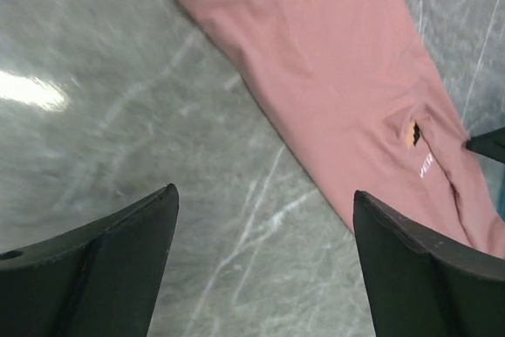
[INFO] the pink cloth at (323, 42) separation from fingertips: 0.239 meters
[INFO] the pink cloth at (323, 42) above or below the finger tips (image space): above
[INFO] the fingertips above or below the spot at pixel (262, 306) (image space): above
